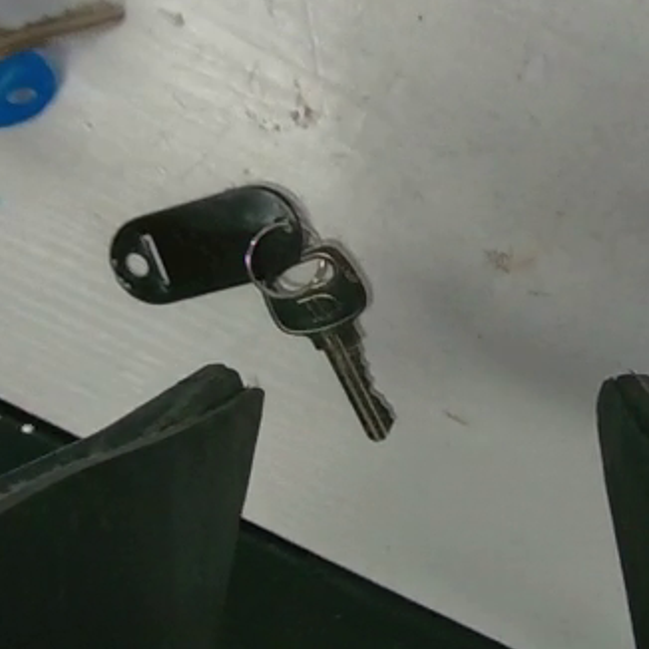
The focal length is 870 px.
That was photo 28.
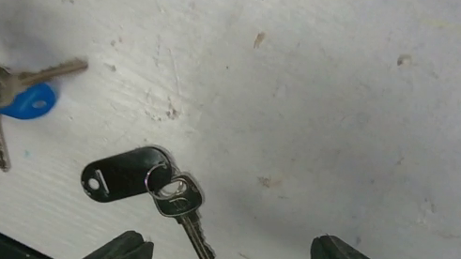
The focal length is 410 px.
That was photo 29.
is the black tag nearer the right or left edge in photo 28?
left
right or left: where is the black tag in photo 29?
left
